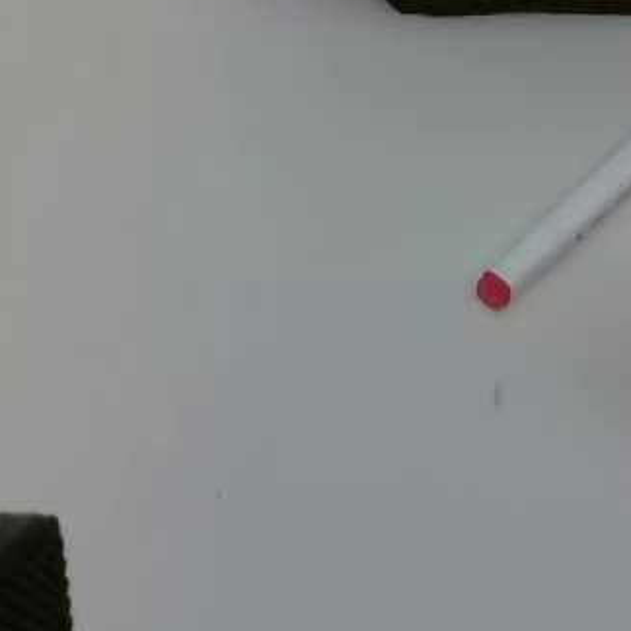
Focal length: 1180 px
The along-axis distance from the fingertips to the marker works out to 32.9 cm.
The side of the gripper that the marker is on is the right.
